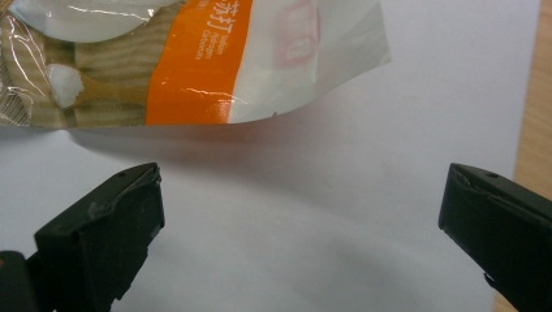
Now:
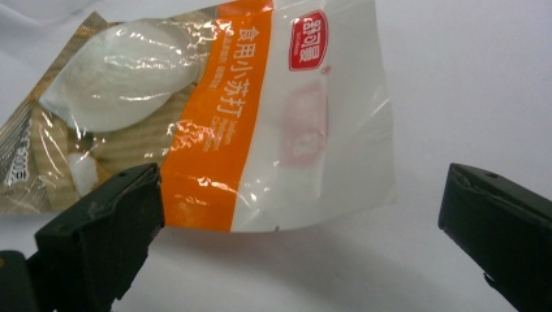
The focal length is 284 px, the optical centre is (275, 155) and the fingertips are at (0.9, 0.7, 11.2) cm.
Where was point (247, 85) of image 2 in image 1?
[236, 6]
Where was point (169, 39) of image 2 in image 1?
out of view
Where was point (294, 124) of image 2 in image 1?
[286, 33]
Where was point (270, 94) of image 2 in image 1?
[260, 11]
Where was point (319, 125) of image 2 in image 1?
[311, 32]
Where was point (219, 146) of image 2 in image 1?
[211, 55]
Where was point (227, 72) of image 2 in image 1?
out of view
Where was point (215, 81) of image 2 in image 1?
[203, 1]
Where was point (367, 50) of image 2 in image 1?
out of view
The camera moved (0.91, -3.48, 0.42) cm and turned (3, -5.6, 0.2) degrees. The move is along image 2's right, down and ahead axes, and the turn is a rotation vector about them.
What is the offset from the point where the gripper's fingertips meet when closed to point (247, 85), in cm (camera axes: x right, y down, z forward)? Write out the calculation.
Match in image 1: (236, 6)
Lens distortion: small
With the camera's turn undone = (236, 6) rotated by (-3, 5.6, -0.2) degrees = (264, 26)
Shift in y = 26 − 85 = -59 px
Pixels from centre = 26 − 155 = -129 px
Depth = (focal length × move down − pixels from centre × move ahead) ÷ shift = (284 × (-3.48) − (-129) × 0.42) ÷ (-59) = (-988.32 − (-54.18)) ÷ (-59) = -934.14 ÷ (-59) = 15.8 cm
Right of the camera = (x − centre x) × depth ÷ focal length = (247 − 275) × 15.8 ÷ 284 = -1.6 cm
Down from the camera = (y − centre y) × depth ÷ focal length = (85 − 155) × 15.8 ÷ 284 = -3.9 cm
Offset = (right, down, depth) − fingertips = (-1.6, -3.9, 15.8) − (0.9, 0.7, 11.2) = (-2.5, -4.6, 4.6) cm
Between the fingers? no
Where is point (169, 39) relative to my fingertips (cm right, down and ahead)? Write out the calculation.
Match in image 1: out of view, so can't triangulate
Depth ≈ 16.8 cm
Right of the camera = (x − centre x) × depth ÷ focal length = (169 − 275) × 16.8 ÷ 284 = -6.3 cm
Down from the camera = (y − centre y) × depth ÷ focal length = (39 − 155) × 16.8 ÷ 284 = -6.9 cm
Offset = (right, down, depth) − fingertips = (-6.3, -6.9, 16.8) − (0.9, 0.7, 11.2) = (-7.2, -7.6, 5.6) cm
Between the fingers? no
